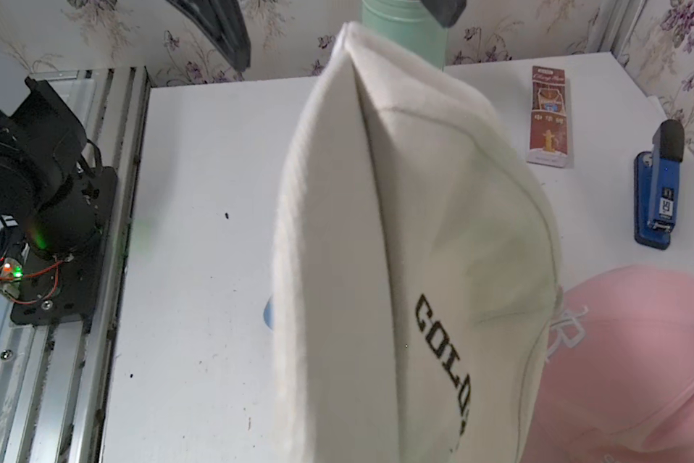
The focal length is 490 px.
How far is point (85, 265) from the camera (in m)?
0.488
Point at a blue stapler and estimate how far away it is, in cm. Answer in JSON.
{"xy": [655, 164], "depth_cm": 56.6}
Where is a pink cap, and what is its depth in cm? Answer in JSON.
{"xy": [655, 356], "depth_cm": 34.9}
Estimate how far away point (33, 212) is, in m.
0.445
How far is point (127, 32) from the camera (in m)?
0.671
